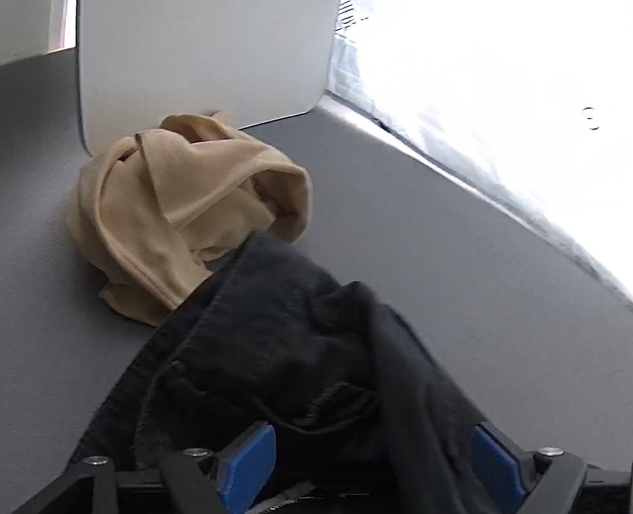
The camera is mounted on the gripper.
Q1. Which of these is closer to the viewer: the grey table at <466, 222> or the crumpled beige garment at <178, 209>?
1. the crumpled beige garment 2. the grey table
A1. 1. the crumpled beige garment

Q2. Could you tell me how far apart the crumpled beige garment at <178, 209> and the grey table at <466, 222> really are?
1. 379 mm 2. 98 mm 3. 193 mm
A2. 1. 379 mm

Q3. How far is the surface at <378, 245> from where the picture was taken?
1. 941 mm 2. 1834 mm 3. 248 mm 4. 483 mm
A3. 4. 483 mm

Q4. If you measured straight from the surface at <418, 153> to the surface at <342, 184> with a ruler, what would you get?
1. 110 mm 2. 183 mm 3. 303 mm
A4. 2. 183 mm

